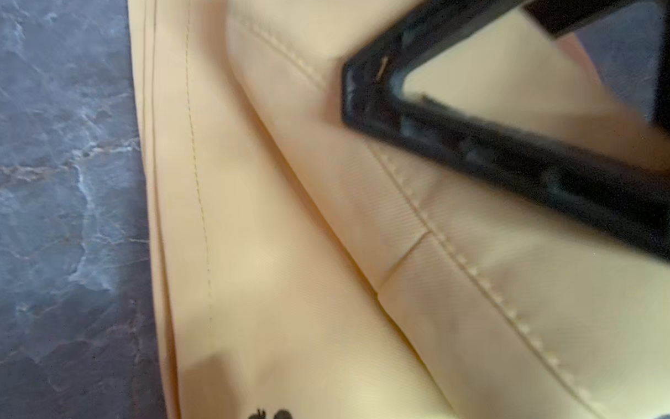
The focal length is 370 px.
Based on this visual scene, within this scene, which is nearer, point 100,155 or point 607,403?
point 607,403

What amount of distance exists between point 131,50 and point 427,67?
0.395ft

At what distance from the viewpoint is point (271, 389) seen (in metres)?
0.120

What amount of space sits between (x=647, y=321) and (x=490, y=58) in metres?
0.057

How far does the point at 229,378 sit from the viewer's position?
117mm

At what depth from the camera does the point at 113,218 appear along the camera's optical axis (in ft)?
0.399

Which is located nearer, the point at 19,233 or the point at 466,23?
the point at 466,23

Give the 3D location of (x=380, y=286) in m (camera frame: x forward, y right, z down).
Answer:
(0.117, 0.013, 0.022)

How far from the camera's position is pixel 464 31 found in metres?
0.079

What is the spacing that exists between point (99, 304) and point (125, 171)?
0.151ft

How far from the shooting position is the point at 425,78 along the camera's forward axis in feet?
0.306

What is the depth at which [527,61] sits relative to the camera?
9.1 cm

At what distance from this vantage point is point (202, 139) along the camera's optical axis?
13.8 centimetres

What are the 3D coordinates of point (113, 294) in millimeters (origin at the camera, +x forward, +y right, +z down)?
(114, -74, 27)

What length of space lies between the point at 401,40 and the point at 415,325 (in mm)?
70

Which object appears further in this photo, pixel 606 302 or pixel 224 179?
pixel 224 179

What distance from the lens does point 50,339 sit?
10.3cm

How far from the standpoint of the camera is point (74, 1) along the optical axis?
14.3 centimetres

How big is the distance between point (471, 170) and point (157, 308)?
102mm

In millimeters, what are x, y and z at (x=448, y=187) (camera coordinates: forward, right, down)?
(95, 26, -5)

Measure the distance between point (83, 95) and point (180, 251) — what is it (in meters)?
0.070
